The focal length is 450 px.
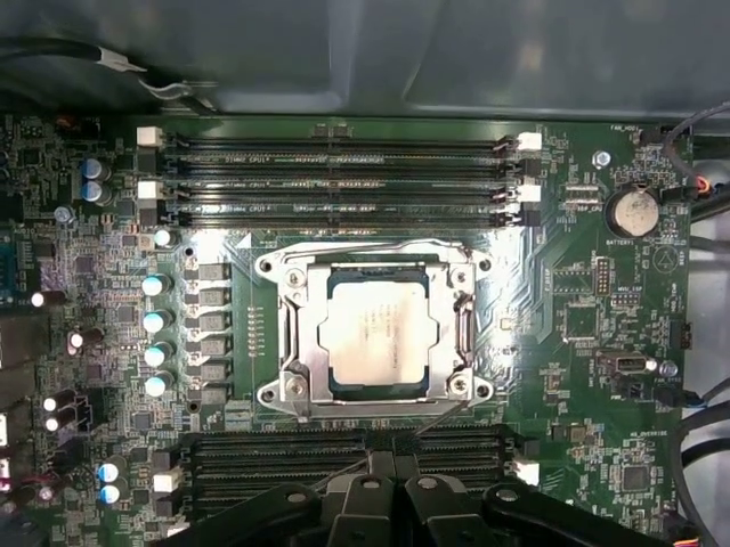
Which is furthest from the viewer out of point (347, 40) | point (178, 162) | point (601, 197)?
point (601, 197)

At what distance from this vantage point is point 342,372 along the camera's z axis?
19.2cm

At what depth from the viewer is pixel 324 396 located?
19.2 cm

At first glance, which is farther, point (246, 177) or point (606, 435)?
point (606, 435)

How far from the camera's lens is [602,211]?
203 mm

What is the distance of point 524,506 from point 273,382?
0.122 meters

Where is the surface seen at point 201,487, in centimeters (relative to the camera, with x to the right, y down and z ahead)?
(-7.1, 9.0, 19.3)

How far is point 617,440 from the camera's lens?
0.210 metres

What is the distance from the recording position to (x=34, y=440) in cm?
19.2

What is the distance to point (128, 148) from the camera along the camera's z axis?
188mm

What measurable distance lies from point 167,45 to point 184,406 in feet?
0.464

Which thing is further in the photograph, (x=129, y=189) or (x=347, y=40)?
(x=129, y=189)

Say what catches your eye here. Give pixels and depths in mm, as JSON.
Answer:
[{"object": "cpu", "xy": [379, 331], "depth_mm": 191}, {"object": "green motherboard", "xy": [570, 263], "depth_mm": 203}]

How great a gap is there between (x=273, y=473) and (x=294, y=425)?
0.022 m

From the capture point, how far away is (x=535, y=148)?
0.592 ft

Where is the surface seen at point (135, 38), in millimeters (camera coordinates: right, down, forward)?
(-69, -73, 134)

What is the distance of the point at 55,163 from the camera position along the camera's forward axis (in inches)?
7.33

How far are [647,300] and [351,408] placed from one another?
14.5 centimetres
